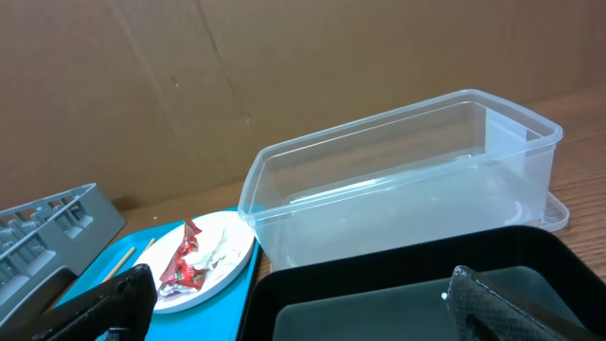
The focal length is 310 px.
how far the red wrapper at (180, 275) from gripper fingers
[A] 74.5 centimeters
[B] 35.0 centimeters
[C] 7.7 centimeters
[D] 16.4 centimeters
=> B
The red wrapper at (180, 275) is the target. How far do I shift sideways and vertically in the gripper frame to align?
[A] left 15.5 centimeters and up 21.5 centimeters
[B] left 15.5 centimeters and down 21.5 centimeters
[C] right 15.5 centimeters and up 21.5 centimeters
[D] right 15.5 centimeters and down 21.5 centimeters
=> B
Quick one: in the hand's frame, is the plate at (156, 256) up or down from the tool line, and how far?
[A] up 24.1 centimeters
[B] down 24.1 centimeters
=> B
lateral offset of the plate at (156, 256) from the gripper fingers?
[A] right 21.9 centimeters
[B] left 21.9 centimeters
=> B
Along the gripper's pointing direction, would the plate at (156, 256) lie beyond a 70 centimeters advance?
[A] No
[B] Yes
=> A
